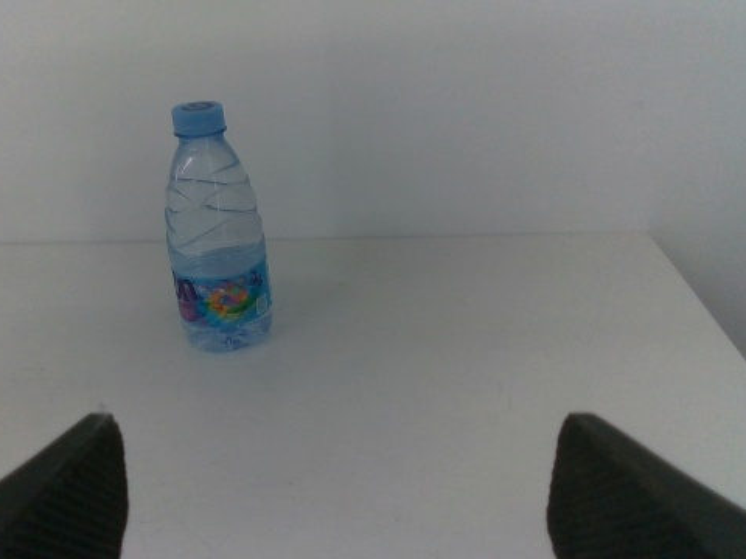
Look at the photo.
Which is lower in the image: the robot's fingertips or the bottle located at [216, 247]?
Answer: In the image, the robot's fingertips appear lower than the bottle located at [216, 247].
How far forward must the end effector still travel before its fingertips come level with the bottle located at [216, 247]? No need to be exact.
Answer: Something like 0.33 metres.
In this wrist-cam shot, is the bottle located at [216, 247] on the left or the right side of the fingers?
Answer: Confirmed: left.
